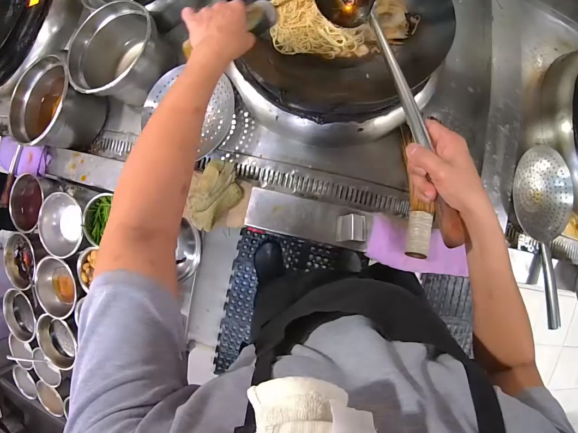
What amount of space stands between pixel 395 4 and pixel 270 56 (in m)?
0.29

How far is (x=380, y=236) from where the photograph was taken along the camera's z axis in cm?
64.7

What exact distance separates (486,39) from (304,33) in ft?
1.66

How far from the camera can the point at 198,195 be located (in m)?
0.65

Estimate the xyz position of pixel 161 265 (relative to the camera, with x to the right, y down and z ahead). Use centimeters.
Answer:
(-13.1, 5.0, 32.3)

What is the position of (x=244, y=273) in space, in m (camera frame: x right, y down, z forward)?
(-0.188, 0.239, 1.390)

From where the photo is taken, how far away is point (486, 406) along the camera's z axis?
0.22 meters

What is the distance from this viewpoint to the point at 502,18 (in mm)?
606

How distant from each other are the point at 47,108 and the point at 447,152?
921mm

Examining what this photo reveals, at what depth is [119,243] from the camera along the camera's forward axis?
0.983 feet

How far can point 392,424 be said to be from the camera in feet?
0.67

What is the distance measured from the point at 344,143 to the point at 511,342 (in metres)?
0.54

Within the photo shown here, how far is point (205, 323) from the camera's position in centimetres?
142.4

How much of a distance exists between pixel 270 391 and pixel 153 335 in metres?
0.12

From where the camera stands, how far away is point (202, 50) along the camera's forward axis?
381 millimetres

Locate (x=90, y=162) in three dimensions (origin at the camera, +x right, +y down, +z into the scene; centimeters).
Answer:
(-48.8, -13.0, 71.0)

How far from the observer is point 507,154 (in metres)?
0.63

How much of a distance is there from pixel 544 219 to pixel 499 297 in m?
0.50
